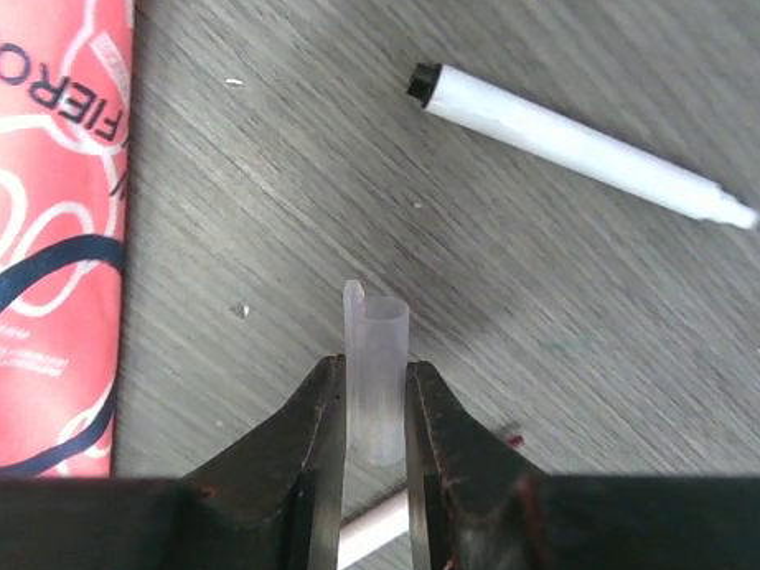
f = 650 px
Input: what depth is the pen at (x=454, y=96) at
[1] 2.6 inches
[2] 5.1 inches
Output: 2
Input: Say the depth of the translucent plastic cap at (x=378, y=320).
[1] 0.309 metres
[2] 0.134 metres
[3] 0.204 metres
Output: 2
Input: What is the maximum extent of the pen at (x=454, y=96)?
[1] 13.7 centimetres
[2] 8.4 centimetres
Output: 2
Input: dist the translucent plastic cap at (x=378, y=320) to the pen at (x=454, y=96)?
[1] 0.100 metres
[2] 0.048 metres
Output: 2
